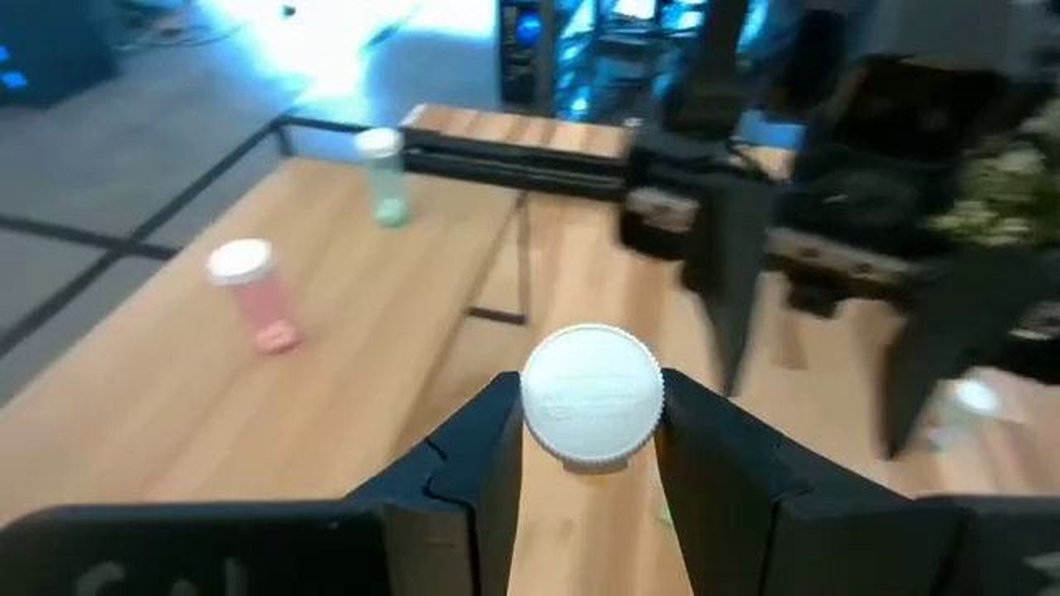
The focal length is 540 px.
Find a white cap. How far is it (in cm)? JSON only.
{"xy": [593, 393], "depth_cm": 9.9}
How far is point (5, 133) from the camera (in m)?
2.37
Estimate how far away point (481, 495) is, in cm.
6.6
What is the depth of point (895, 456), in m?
0.16
